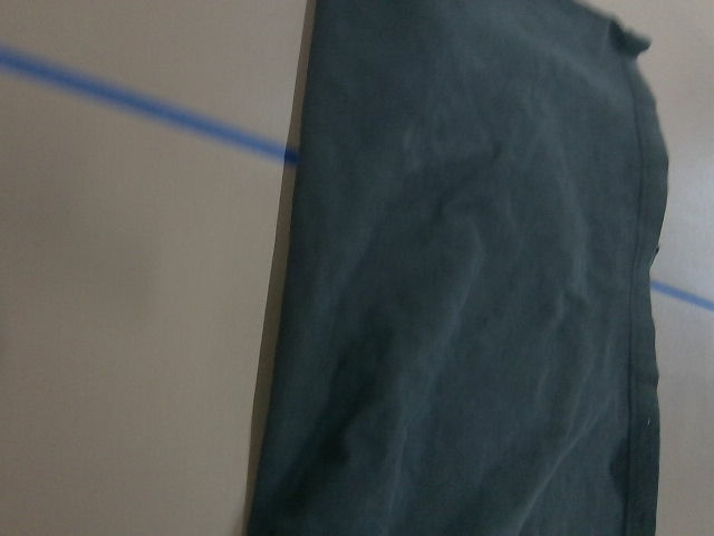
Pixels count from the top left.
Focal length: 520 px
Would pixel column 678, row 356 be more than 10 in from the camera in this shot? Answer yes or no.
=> Yes.
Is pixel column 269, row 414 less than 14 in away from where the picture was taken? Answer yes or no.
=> Yes.
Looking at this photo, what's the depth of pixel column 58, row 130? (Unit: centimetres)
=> Looks like 22.8 cm.
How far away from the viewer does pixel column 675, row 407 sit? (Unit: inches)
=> Its depth is about 19.2 in.
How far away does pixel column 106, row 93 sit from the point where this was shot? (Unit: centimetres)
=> It's about 24.0 cm away.
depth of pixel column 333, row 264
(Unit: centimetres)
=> 28.1 cm, roughly.
